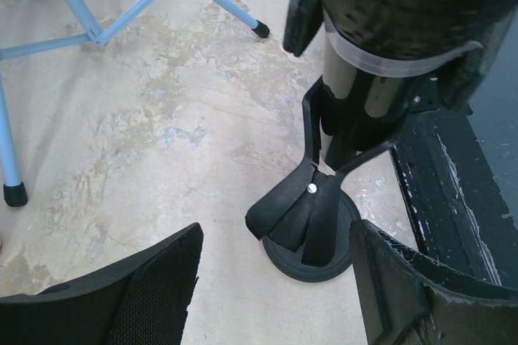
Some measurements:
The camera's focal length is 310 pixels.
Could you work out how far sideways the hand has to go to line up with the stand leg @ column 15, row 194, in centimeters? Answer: left: 30.5 cm
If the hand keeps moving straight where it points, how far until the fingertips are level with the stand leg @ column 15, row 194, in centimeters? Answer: 13.2 cm
